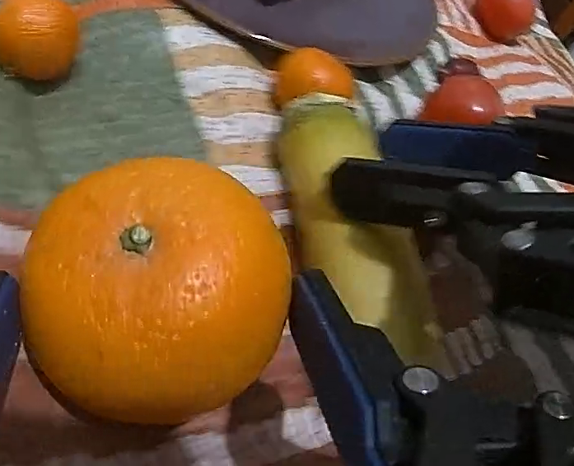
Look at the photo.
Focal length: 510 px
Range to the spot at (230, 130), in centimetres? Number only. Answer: 19.2
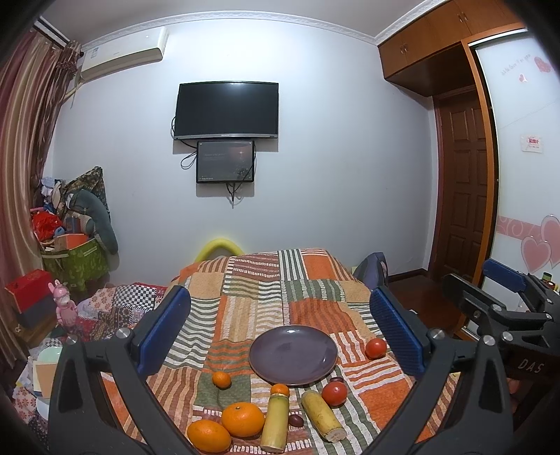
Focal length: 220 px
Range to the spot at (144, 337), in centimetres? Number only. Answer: 6.9
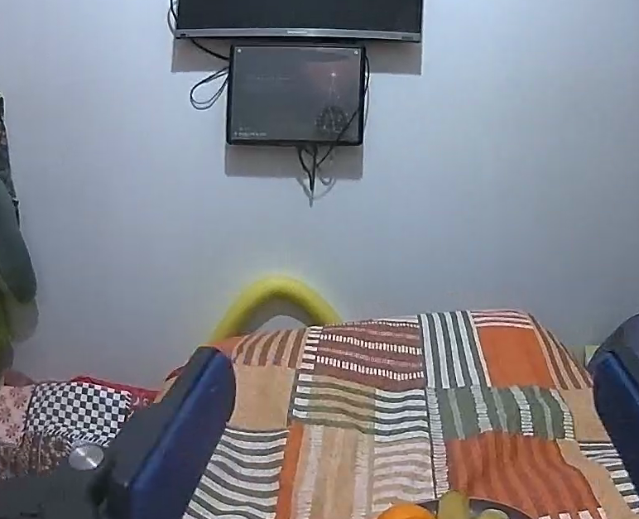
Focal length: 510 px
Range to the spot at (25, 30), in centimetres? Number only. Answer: 137.9
